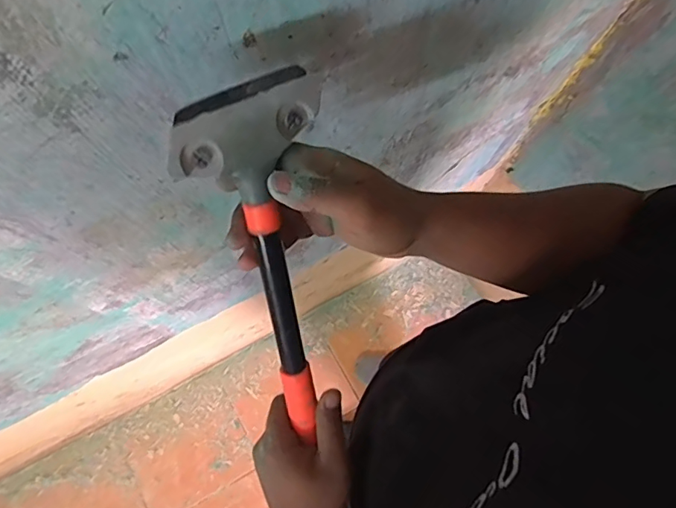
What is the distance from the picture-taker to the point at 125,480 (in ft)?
4.200

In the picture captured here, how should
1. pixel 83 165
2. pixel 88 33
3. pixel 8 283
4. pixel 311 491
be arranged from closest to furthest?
pixel 88 33 < pixel 83 165 < pixel 311 491 < pixel 8 283

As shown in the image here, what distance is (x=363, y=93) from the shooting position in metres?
0.445

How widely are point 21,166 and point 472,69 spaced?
1.368 ft

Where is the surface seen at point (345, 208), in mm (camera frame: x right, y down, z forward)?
(5, -27, 290)

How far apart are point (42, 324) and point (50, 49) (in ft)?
1.276

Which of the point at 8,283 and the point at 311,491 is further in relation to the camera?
the point at 8,283

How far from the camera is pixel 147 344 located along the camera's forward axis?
82.4 centimetres

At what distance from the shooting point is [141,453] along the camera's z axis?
129.1cm

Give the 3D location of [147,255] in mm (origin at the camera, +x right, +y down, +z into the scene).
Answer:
(-199, 2, 519)

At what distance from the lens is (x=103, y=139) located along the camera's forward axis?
0.327m

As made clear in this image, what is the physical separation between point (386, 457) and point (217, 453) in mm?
1036

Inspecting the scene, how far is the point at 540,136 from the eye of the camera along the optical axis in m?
0.804

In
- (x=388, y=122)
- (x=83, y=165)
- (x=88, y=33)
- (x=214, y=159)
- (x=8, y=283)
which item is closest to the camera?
(x=88, y=33)

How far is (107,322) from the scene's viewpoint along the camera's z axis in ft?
2.099

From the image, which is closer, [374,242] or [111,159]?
[374,242]

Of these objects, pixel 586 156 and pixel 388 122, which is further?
pixel 586 156

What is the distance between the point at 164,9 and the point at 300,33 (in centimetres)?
9.9

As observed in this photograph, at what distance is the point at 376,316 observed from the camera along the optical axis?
54.53 inches

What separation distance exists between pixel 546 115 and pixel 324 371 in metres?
0.866

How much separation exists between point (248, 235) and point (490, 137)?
0.537m

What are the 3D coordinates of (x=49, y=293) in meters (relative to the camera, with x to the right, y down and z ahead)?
(-0.280, 0.039, 0.483)

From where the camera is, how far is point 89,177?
356 millimetres
